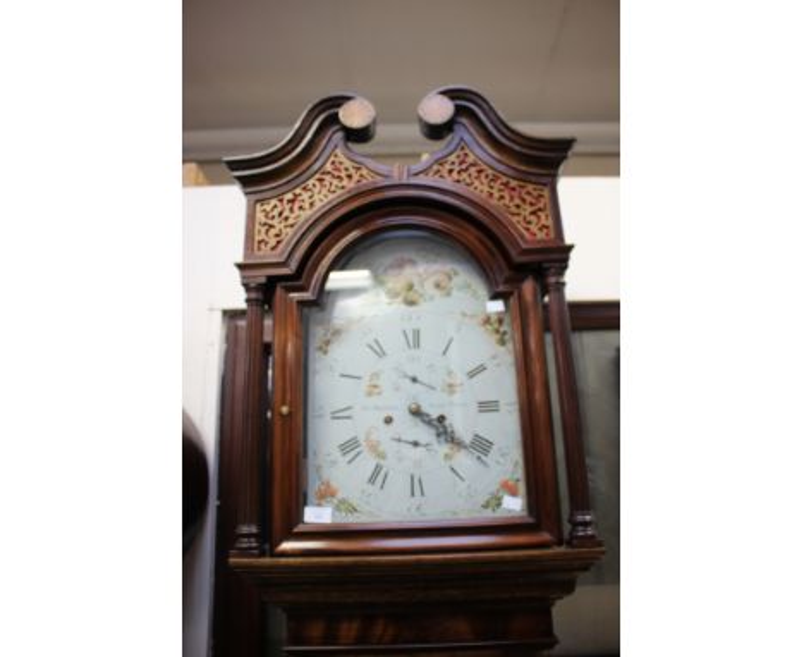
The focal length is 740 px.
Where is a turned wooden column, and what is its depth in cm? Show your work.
Pixel: (571, 413)
Endpoints: (554, 265), (584, 544)
Span in the image = sqrt((584 - 554)**2 + (544 - 265)**2) = 281 px
Real span ~ 43.0 cm
Depth = focal length * real span / span in the image = 740 * 43.0 / 281 = 113.2 cm
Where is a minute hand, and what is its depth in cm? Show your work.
Pixel: (442, 430)
Endpoints: (409, 406), (487, 463)
Span in the image = sqrt((487 - 409)**2 + (463 - 406)**2) = 97 px
Real span ~ 15.3 cm
Depth = focal length * real span / span in the image = 740 * 15.3 / 97 = 116.7 cm
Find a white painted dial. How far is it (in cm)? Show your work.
Pixel: (413, 389)
Endpoints: (399, 238), (423, 516)
Span in the image = sqrt((423 - 399)**2 + (516 - 238)**2) = 279 px
Real span ~ 45.2 cm
Depth = focal length * real span / span in the image = 740 * 45.2 / 279 = 119.9 cm
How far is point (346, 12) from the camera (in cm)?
160.0
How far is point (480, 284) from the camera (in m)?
1.240
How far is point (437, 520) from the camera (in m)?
1.125
